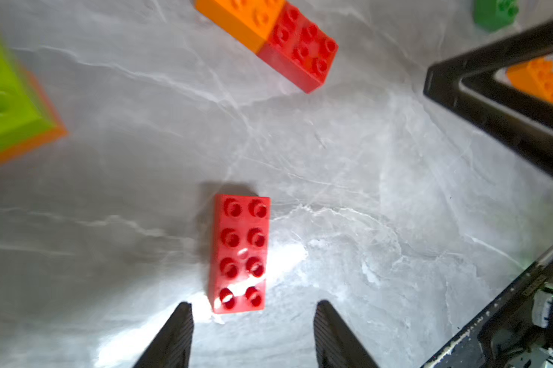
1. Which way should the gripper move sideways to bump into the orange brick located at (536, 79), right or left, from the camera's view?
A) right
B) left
A)
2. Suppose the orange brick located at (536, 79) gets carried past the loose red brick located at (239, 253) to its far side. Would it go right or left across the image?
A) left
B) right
A)
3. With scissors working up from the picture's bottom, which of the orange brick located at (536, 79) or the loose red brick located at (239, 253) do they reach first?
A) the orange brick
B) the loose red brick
B)
